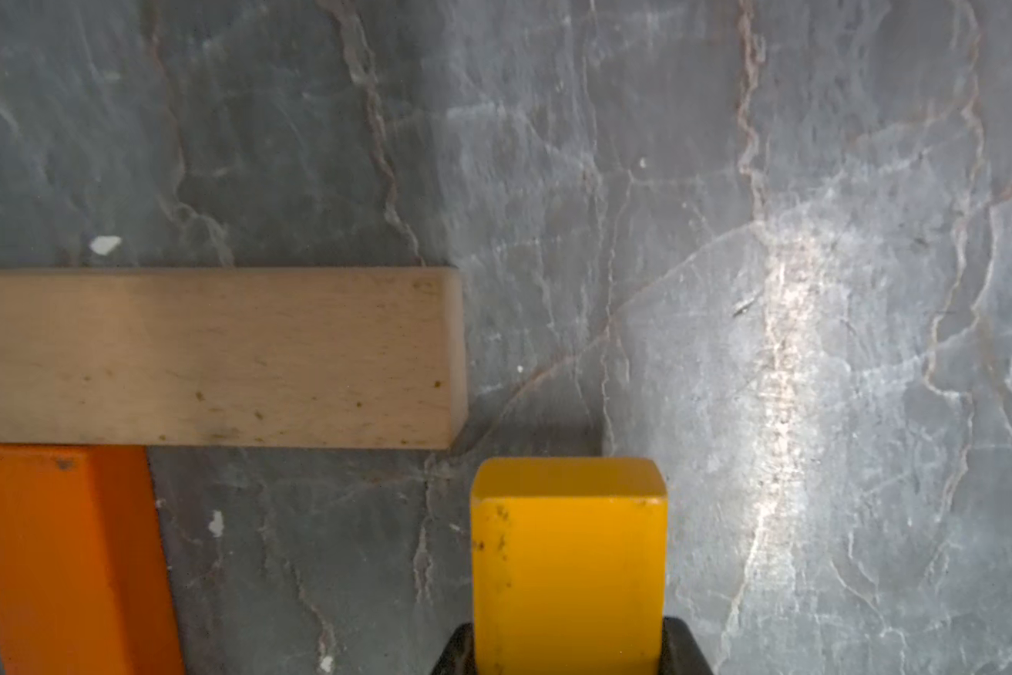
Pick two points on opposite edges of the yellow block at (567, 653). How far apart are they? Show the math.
Real size ≈ 2.8 cm
Edge pixels: (475, 653), (659, 653)
Size in pixels = 659 − 475 = 184 px
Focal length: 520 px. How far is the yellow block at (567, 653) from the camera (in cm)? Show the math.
Depth = focal length × real size ÷ size in pixels = 520 × 2.8 ÷ 184 = 7.9 cm
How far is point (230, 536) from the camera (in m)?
0.116
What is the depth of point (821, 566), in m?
0.111
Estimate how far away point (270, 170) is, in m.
0.098
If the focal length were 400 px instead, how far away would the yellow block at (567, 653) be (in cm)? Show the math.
Depth = focal length × real size ÷ size in pixels = 400 × 2.8 ÷ 184 = 6.1 cm
